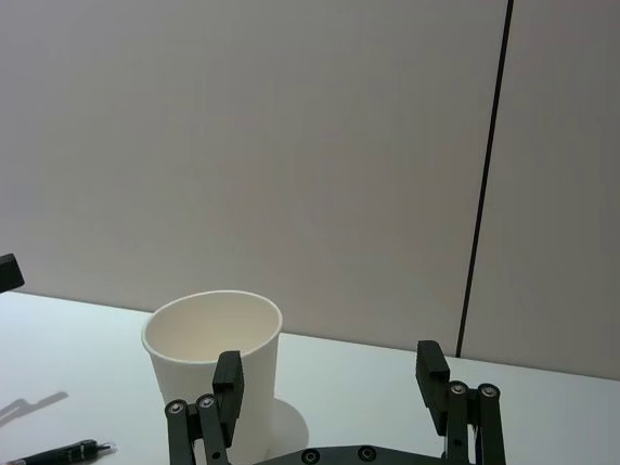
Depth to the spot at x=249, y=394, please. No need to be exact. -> approximately 26 centimeters
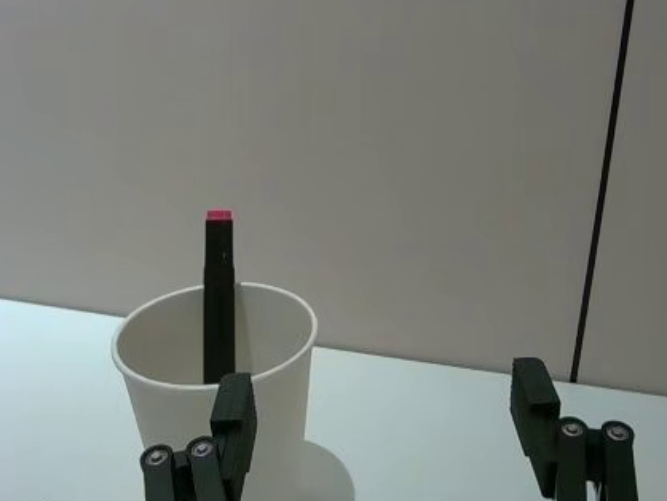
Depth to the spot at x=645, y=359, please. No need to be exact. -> approximately 41 centimeters
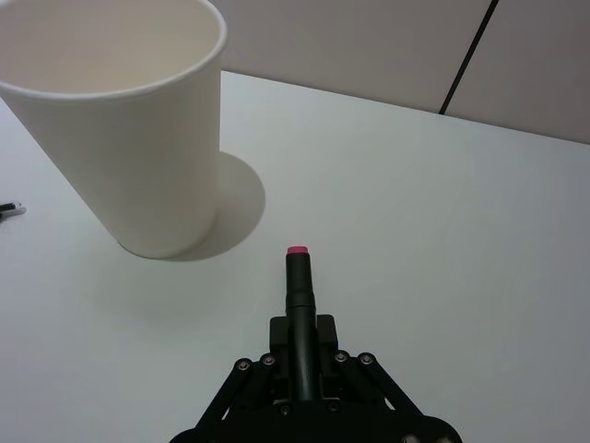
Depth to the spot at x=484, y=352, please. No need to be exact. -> approximately 20 centimeters
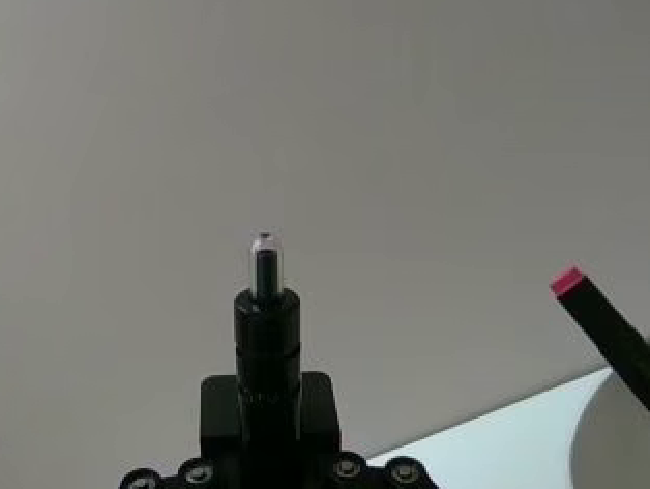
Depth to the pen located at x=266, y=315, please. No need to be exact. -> approximately 15 centimeters
